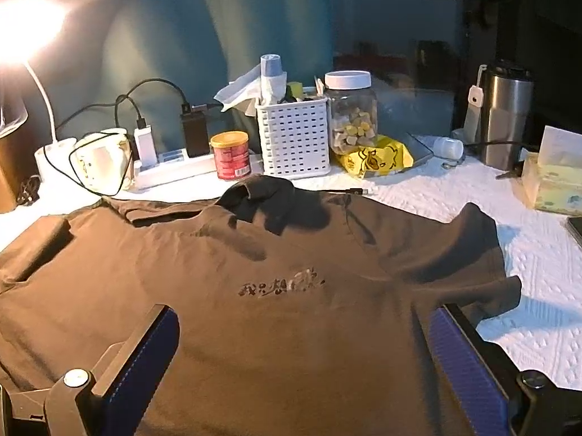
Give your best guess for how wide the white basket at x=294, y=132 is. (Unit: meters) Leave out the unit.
0.093

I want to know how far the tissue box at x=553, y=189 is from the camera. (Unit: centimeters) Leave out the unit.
35.1

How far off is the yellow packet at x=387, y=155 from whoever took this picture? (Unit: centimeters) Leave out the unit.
46.4

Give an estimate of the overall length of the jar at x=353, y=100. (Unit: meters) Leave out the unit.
0.107

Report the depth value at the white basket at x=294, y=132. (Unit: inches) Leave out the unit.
18.1

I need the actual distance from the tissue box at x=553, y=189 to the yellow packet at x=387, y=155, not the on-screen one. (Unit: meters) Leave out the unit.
0.231

